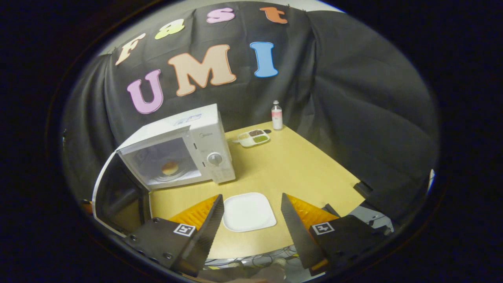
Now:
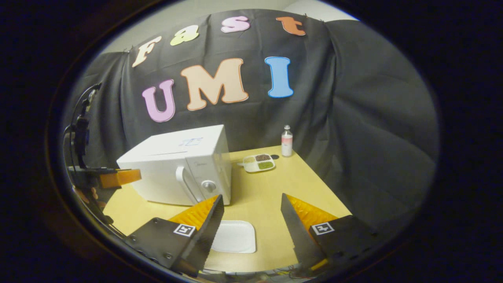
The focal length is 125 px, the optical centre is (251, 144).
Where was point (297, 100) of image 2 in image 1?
[282, 78]
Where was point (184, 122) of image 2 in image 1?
[174, 108]
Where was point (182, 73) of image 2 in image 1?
[169, 62]
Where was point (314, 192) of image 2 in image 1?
[312, 157]
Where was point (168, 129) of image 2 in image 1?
[159, 118]
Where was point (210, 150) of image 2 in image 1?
[214, 119]
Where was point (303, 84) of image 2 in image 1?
[287, 65]
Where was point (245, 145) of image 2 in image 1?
[236, 124]
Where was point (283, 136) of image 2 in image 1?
[273, 110]
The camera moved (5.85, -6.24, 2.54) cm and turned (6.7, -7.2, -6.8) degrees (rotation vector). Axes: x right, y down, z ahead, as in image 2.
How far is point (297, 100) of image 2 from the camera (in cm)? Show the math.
Same point in image 1: (282, 78)
Lens distortion: too large to triangulate
Estimated depth ≈ 70.9 cm
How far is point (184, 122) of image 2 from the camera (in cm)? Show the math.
Same point in image 1: (174, 108)
Lens distortion: too large to triangulate
Estimated depth ≈ 68.4 cm
